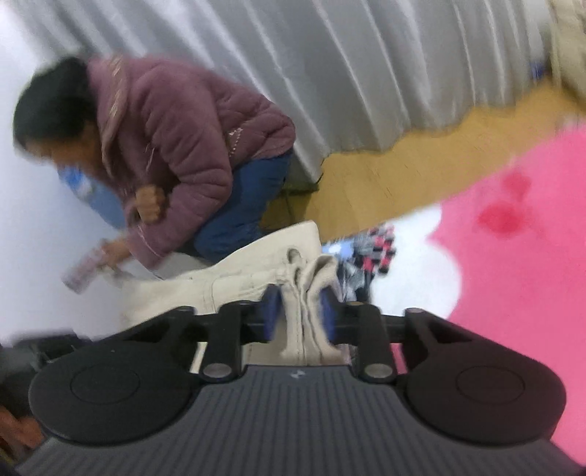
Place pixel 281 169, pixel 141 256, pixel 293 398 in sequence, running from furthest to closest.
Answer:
pixel 281 169 → pixel 141 256 → pixel 293 398

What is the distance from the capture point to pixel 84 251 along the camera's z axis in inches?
31.05

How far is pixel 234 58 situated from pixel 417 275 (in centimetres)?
85.2

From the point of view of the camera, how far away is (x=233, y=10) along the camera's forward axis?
673 millimetres

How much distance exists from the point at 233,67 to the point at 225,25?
0.514 feet

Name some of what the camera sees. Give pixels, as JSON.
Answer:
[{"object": "beige trousers", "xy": [293, 315]}]

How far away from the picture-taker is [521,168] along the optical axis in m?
0.260

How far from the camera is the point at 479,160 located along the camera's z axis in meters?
0.834

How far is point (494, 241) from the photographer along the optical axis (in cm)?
23.2

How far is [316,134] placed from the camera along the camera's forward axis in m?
1.079

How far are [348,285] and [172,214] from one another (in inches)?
15.70

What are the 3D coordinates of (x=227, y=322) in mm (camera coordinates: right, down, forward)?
(-22, 29, 80)

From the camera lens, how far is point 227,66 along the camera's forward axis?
763 mm

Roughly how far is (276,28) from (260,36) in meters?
0.063

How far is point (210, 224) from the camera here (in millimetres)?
547

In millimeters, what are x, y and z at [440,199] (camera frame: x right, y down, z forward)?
(472, -101, 829)

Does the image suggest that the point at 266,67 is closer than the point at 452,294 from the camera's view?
No

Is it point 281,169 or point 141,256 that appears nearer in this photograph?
point 141,256
